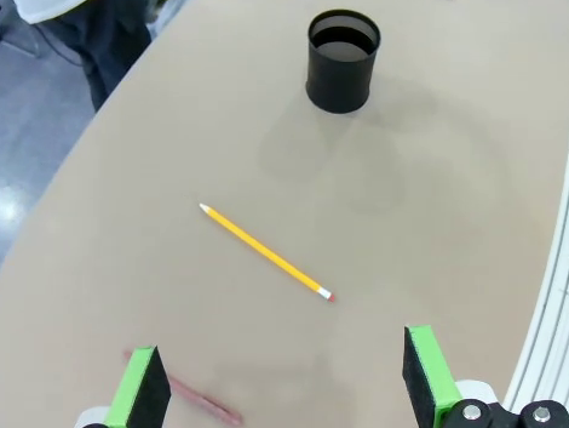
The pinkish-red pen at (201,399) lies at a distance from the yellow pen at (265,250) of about 173mm.
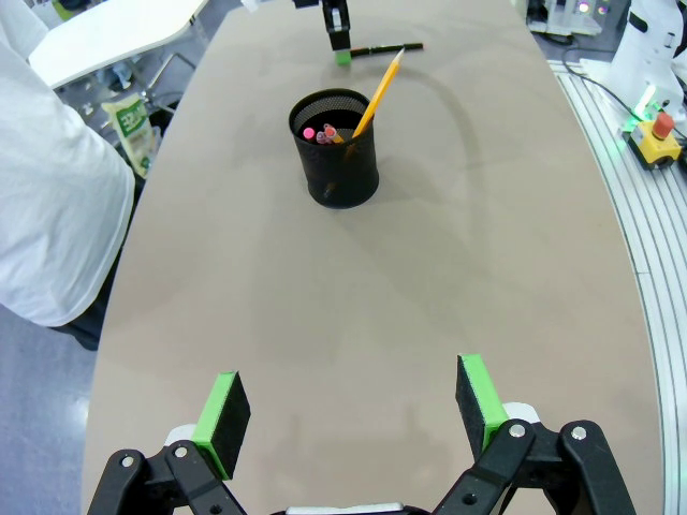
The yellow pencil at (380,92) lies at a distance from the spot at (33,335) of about 2068mm.
